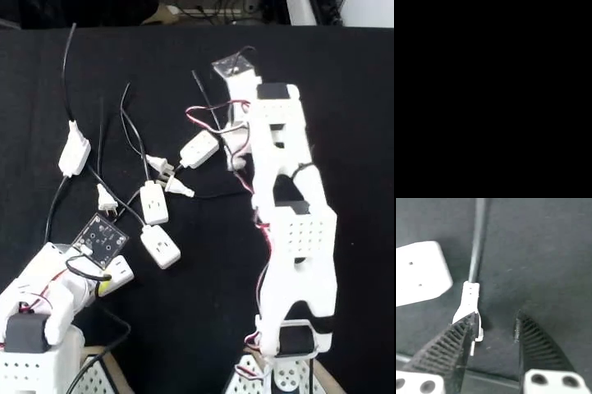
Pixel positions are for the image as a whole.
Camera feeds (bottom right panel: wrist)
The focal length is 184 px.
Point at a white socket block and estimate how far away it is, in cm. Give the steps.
Pixel: (403, 275)
Opposite edges: (397, 248), (410, 303)
Size in pixels = sqrt((410 - 397)**2 + (303 - 248)**2) = 57 px
Actual size ~ 3.4 cm
Distance = focal length * actual size / size in pixels = 184 * 3.4 / 57 = 11.0 cm
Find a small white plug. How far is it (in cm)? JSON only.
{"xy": [468, 304], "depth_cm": 13.0}
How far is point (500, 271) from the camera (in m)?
0.122
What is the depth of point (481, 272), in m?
0.123
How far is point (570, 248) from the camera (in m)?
0.116
